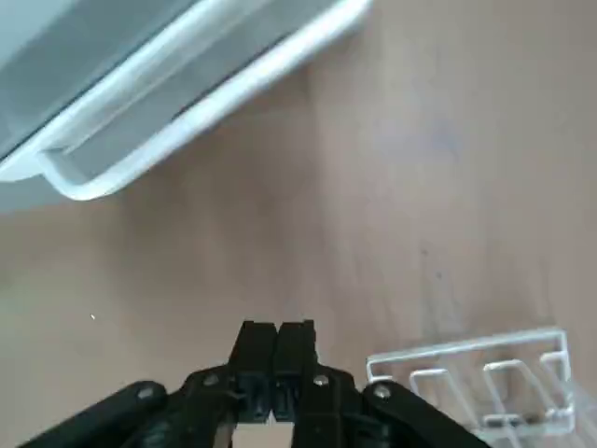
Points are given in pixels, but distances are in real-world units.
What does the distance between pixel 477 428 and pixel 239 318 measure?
1.097 ft

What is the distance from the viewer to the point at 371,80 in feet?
1.25

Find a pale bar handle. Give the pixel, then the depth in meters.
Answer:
(201, 108), 0.150 meters

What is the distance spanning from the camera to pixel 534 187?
38.5cm

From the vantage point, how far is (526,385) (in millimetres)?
437

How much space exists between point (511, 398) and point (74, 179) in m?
0.51

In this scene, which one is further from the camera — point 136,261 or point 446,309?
point 136,261

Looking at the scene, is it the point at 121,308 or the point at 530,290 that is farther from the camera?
the point at 121,308

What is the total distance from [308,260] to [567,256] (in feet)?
0.95

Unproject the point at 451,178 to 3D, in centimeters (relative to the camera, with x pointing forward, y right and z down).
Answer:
(39.3, 16.3, -5.4)

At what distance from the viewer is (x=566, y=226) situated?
39.0 cm

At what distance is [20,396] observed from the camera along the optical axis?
53.6 centimetres

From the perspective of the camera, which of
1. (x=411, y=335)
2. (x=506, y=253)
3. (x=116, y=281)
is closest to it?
(x=506, y=253)

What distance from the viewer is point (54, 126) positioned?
0.496ft

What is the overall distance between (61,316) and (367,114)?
48.5 cm

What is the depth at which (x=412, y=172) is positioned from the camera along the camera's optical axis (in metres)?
0.40

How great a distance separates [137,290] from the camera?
472 millimetres

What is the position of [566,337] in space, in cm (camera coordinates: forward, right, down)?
(41.8, 31.0, 12.8)
